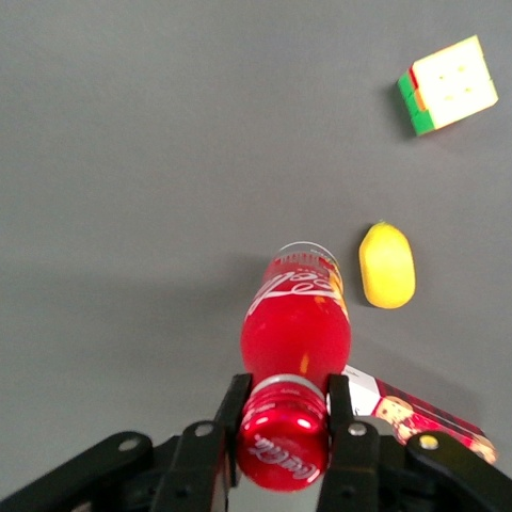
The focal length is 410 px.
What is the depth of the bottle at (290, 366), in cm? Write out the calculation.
Physical size: about 3.9 cm
Edges: (245, 365), (343, 368)
Size in the image = sqrt((343 - 245)^2 + (368 - 365)^2) = 98 px
Distance from the camera = focal length * physical size / size in the image = 410 * 3.9 / 98 = 16.3 cm
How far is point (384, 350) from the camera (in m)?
0.442
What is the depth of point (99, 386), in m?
0.436
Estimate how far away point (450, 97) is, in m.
0.341
